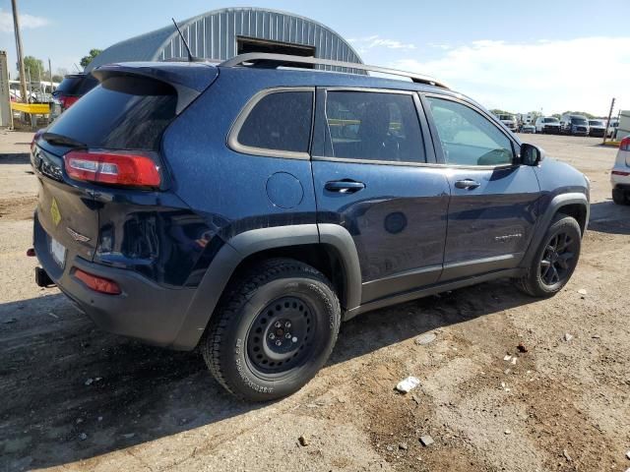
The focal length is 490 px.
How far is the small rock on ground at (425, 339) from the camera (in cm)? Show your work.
Edges: (415, 343), (436, 335)
Actual size ≈ 16.9 cm
Size in pixels = √((436 - 415)² + (343 - 335)²) = 22 px
Depth = focal length × actual size / size in pixels = 490 × 16.9 / 22 = 376.4 cm
